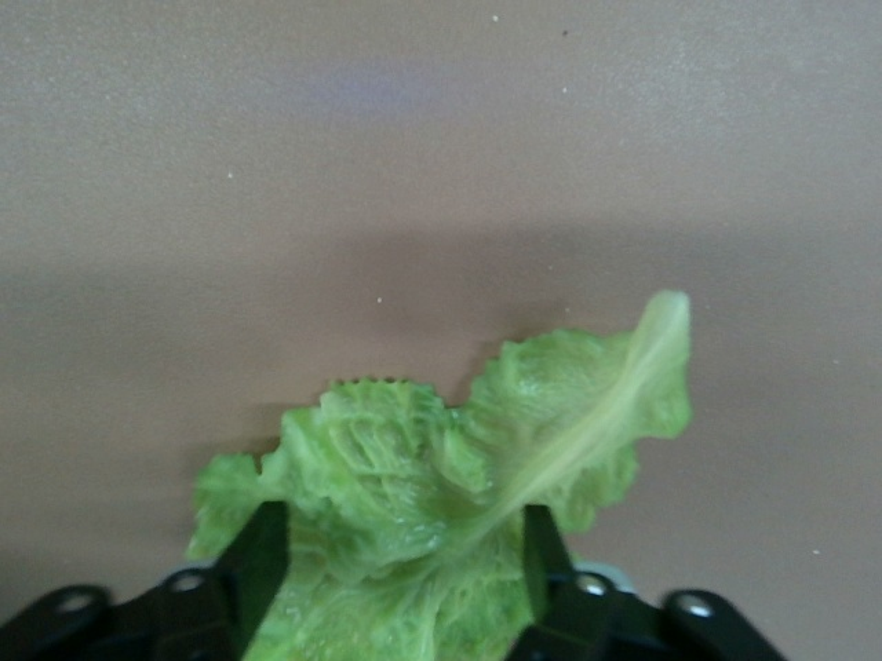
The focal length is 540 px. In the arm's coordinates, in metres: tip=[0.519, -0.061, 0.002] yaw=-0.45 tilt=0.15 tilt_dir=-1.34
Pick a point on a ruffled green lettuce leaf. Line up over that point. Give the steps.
Ruffled green lettuce leaf: at (455, 455)
Spot straight below the gripper: (409, 526)
Error right in the picture ≈ 0.014 m
Error up in the picture ≈ 0.027 m
Picture right, in the arm's axes = (cos(yaw), sin(yaw)) = (cos(-0.45), sin(-0.45)) = (0.900, -0.435)
Picture up, in the arm's axes = (-sin(yaw), cos(yaw)) = (0.435, 0.900)
Move = error right × picture right + error up × picture up = 0.014 × (0.900, -0.435) + 0.027 × (0.435, 0.900) = (0.024, 0.018) m
Goal = tip + move = (0.519, -0.061) + (0.024, 0.018) = (0.543, -0.043) m
Length of the move = √(0.024² + 0.018²) = 0.030 m
Lined up before the move (within 0.02 m)? 0.030 ≥ 0.02, so no
